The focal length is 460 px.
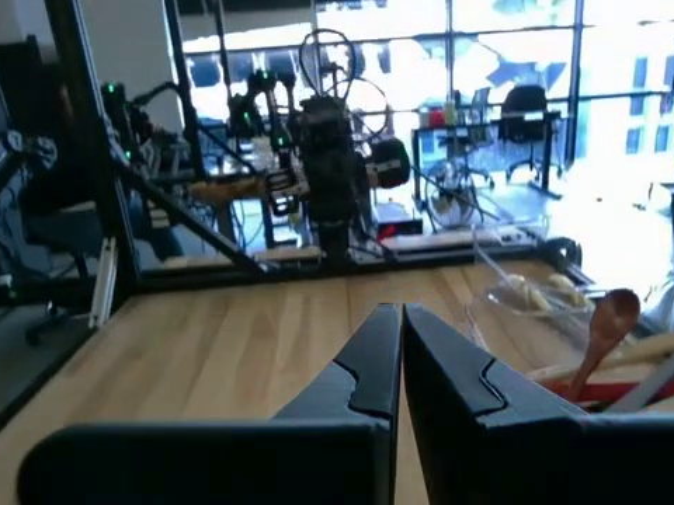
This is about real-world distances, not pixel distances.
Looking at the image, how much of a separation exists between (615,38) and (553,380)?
15.122ft

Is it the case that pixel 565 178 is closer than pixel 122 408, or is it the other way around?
pixel 122 408

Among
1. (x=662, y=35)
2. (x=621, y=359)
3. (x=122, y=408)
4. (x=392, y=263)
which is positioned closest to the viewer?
(x=621, y=359)

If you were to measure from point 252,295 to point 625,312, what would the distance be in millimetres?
544

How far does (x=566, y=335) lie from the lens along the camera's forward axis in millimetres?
554

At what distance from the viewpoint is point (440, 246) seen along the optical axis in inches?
33.70

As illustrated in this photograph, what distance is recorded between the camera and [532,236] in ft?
2.691

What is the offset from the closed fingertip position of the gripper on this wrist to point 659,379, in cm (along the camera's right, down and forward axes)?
(24.7, 8.7, 24.8)

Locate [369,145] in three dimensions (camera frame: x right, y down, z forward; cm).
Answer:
(4.6, -14.7, 62.3)

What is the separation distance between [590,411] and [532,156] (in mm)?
4327

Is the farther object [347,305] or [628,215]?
[628,215]

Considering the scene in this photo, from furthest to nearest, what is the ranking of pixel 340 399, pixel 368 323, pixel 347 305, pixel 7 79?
pixel 7 79 → pixel 347 305 → pixel 368 323 → pixel 340 399

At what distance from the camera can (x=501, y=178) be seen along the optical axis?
425.8 cm

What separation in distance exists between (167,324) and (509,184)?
411.6 centimetres

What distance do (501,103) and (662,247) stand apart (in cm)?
194.5

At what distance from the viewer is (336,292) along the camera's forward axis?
0.748 meters

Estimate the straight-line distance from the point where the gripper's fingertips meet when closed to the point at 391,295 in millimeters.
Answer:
613

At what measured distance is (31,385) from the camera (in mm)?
567

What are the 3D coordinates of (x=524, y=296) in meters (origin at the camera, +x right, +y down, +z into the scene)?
(0.268, 0.063, 0.636)

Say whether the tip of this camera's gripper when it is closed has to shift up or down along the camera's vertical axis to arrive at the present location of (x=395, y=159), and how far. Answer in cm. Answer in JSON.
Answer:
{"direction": "up", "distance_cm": 14.1}

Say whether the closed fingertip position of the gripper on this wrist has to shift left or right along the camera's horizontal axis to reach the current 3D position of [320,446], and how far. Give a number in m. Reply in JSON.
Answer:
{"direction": "left", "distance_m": 0.019}

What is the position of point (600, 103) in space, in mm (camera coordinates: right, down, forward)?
(2434, -1383, 4041)

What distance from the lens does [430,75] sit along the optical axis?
4210 millimetres

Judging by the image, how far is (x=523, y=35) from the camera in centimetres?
404.7

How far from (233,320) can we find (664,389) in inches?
21.12

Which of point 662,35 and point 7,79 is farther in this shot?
point 662,35

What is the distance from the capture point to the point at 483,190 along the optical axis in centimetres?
416.6
